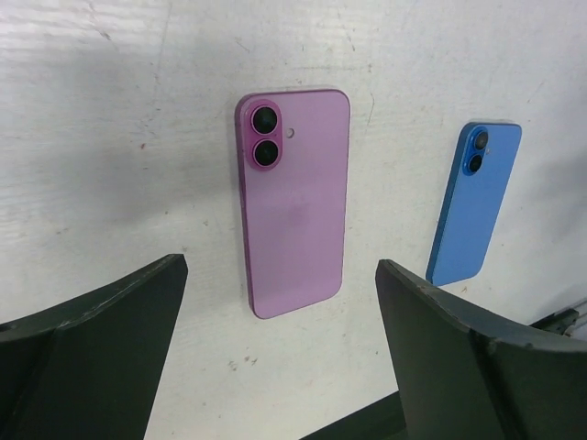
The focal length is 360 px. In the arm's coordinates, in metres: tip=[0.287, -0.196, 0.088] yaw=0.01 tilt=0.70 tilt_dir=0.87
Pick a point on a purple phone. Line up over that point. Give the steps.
Purple phone: at (293, 202)
Spot straight below the gripper: (223, 211)
Error right in the image: about 0.046 m
Error up in the image: about -0.001 m
Image right, in the arm's axes = (cos(yaw), sin(yaw)) = (cos(0.01), sin(0.01)) = (1.000, 0.010)
Image up, in the arm's axes = (-sin(yaw), cos(yaw)) = (-0.010, 1.000)
Move = error right * image right + error up * image up = 0.046 * (1.000, 0.010) + (-0.001) * (-0.010, 1.000) = (0.046, -0.001) m
Target = tip + move = (0.287, -0.196) + (0.046, -0.001) = (0.333, -0.197) m
Length of the move = sqrt(0.046^2 + (-0.001)^2) = 0.046 m
Lined up to begin with (within 0.02 m)? 0.046 >= 0.02, so no
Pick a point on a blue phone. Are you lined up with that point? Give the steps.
Blue phone: at (473, 202)
Spot straight below the gripper: (223, 211)
Error right in the image: about 0.217 m
Error up in the image: about -0.025 m, after correcting for the viewing angle (in raw pixels, the point is above the landing spot)
Image right, in the arm's axes = (cos(yaw), sin(yaw)) = (cos(0.01), sin(0.01)) = (1.000, 0.010)
Image up, in the arm's axes = (-sin(yaw), cos(yaw)) = (-0.010, 1.000)
Move = error right * image right + error up * image up = 0.217 * (1.000, 0.010) + (-0.025) * (-0.010, 1.000) = (0.217, -0.023) m
Target = tip + move = (0.287, -0.196) + (0.217, -0.023) = (0.504, -0.219) m
Length of the move = sqrt(0.217^2 + (-0.023)^2) = 0.218 m
Lined up (within 0.02 m)? 0.218 >= 0.02, so no
